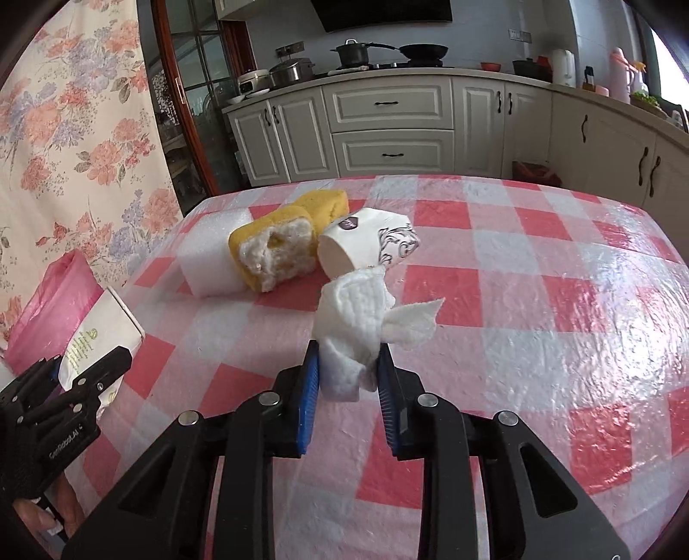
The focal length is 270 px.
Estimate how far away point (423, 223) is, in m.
0.24
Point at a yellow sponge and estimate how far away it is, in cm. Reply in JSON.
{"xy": [274, 250], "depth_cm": 18.9}
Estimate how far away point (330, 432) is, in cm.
12.6
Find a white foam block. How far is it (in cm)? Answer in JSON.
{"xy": [206, 263], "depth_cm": 19.8}
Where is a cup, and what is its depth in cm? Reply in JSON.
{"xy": [367, 238], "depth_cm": 16.2}
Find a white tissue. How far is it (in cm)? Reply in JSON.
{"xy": [357, 318], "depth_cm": 11.2}
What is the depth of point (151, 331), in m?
0.21
